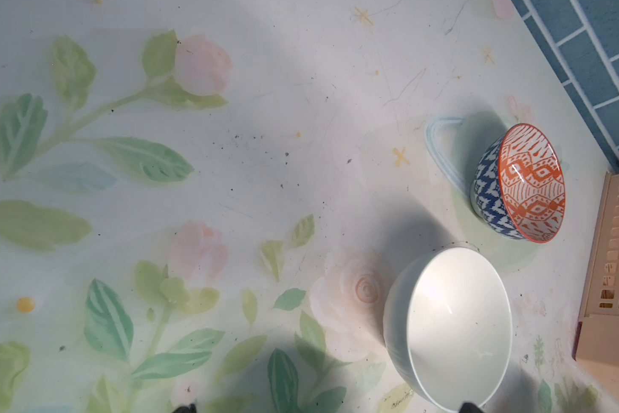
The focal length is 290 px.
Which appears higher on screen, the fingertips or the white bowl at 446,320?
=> the white bowl at 446,320
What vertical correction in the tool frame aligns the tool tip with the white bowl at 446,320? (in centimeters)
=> down by 10.1cm
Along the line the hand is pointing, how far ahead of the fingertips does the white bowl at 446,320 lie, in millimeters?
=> 159mm
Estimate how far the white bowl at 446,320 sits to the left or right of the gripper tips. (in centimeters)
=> right by 11.9cm
